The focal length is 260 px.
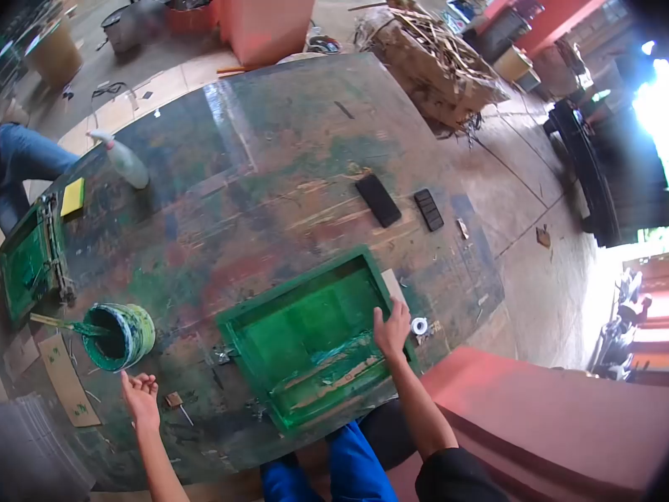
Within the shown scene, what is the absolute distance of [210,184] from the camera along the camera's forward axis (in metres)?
0.67

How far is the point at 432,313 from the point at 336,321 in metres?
0.33

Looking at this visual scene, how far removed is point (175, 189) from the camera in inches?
25.04

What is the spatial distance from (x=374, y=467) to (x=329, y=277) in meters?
0.58

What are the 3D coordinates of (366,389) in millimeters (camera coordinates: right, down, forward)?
(97, 406, 675)

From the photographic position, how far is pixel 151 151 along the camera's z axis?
0.62m

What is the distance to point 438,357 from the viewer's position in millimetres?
776

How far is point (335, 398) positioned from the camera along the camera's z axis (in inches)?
25.58

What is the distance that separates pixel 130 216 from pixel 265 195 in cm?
43.7

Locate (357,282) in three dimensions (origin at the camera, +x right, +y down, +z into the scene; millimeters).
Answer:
(65, 87, 706)

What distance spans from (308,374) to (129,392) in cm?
46.3

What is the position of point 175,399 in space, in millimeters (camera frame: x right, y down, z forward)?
(-454, 427, 544)

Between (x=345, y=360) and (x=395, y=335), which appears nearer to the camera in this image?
(x=395, y=335)

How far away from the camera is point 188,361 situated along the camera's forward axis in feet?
1.89

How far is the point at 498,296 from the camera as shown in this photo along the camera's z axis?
886 millimetres

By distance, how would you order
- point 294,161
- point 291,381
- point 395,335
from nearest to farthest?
point 395,335 < point 291,381 < point 294,161

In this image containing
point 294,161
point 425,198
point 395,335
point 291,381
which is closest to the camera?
point 395,335

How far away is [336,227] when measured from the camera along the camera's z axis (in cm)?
72.9

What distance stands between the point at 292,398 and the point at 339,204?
22.25 inches

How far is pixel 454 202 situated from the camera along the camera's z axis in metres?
0.87

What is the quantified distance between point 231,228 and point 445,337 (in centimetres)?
75.8

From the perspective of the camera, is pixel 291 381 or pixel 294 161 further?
pixel 294 161

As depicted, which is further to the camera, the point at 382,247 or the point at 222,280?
the point at 382,247
